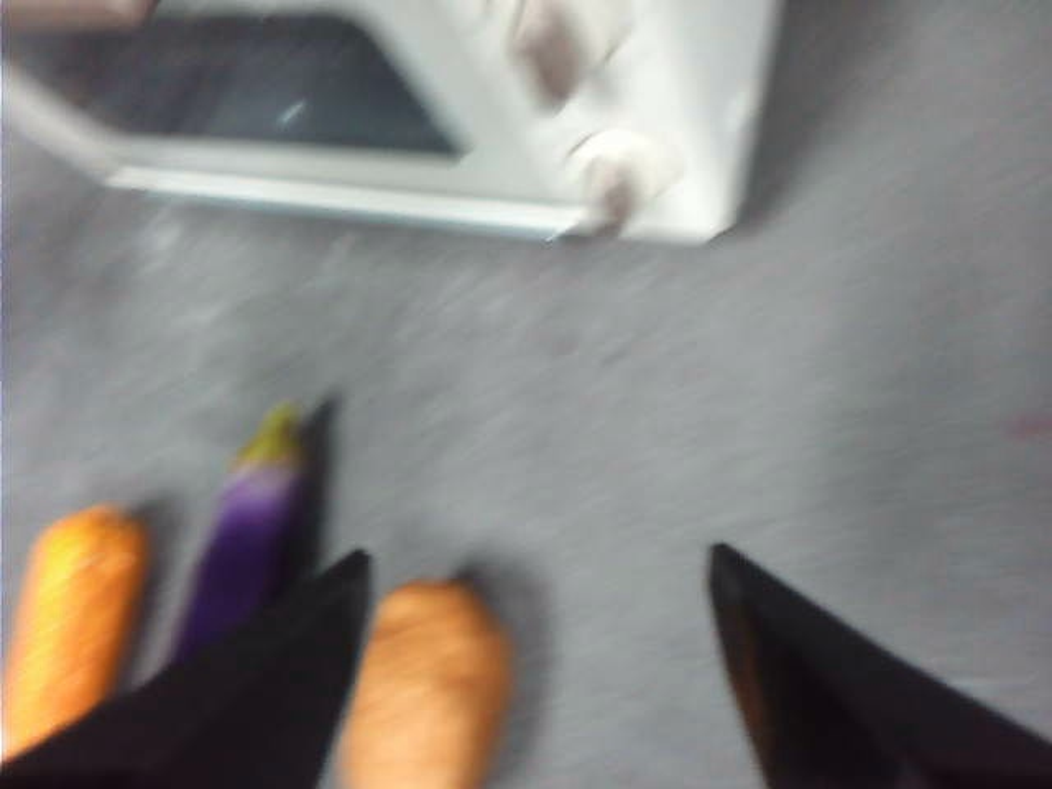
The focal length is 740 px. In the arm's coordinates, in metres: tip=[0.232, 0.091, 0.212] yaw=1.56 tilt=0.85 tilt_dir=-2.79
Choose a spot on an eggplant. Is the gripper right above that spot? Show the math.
Eggplant: pixel (249, 544)
Going straight down, the gripper lands at: (716, 652)
Gap right in the image ≈ -0.201 m
Gap up in the image ≈ 0.047 m
Image right, in the arm's axes = (cos(yaw), sin(yaw)) = (cos(1.56), sin(1.56)) = (0.011, 1.000)
Image up, in the arm's axes = (-sin(yaw), cos(yaw)) = (-1.000, 0.011)
Move = gap right × image right + gap up × image up = -0.201 × (0.011, 1.000) + 0.047 × (-1.000, 0.011) = (-0.049, -0.200) m
Goal = tip + move = (0.232, 0.091) + (-0.049, -0.200) = (0.183, -0.109) m
Distance to move = √((-0.049)² + (-0.200)²) = 0.206 m
Lined up (within 0.02 m)? 0.206 ≥ 0.02, so no
